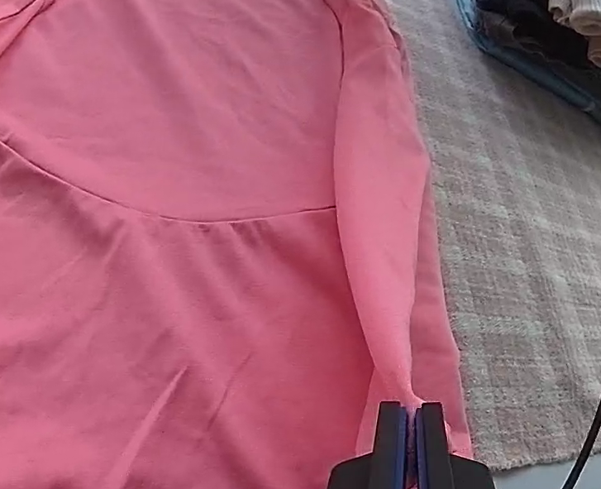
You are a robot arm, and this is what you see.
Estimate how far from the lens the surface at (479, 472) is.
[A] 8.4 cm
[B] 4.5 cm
[A]
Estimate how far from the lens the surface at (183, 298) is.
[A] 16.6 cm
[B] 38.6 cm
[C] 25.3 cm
[A]
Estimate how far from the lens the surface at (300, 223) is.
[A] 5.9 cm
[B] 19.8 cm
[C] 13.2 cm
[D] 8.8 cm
[B]
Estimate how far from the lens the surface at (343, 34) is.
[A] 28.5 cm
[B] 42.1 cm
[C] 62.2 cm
[A]
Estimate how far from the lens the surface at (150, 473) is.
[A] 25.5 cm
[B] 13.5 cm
[B]
